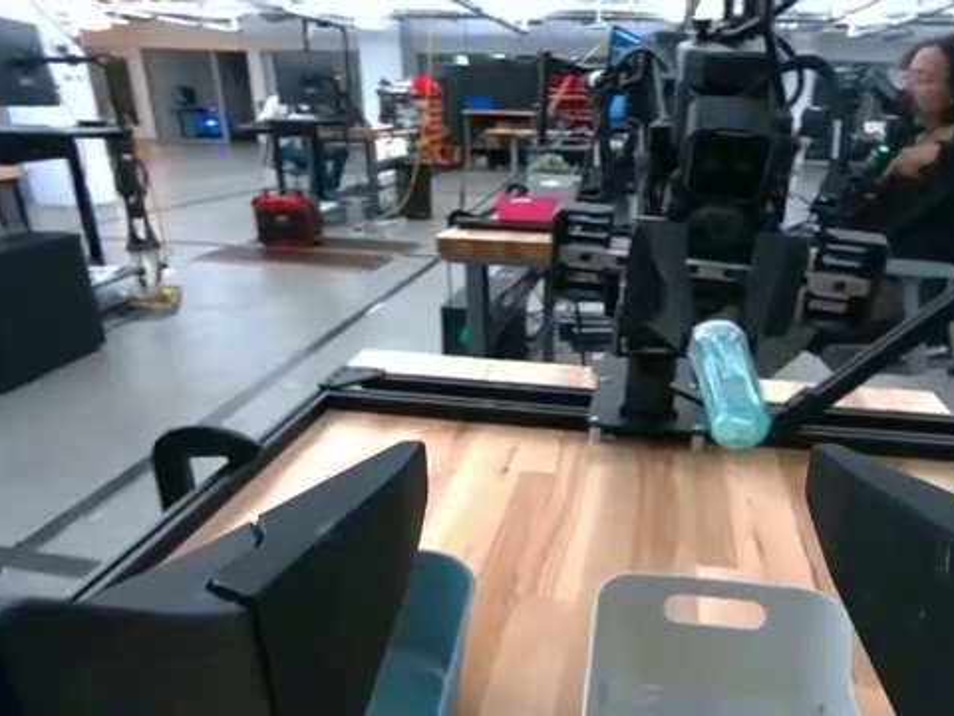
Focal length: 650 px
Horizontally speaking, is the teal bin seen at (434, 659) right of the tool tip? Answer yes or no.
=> no
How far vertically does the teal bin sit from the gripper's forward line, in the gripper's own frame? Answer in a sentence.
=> You need 25.6 centimeters down.
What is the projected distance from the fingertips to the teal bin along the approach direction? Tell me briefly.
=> Estimated 21.7 centimeters.
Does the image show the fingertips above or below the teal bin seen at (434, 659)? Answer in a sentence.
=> In the image, the fingertips are above the teal bin seen at (434, 659).
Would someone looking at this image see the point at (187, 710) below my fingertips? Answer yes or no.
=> Yes.
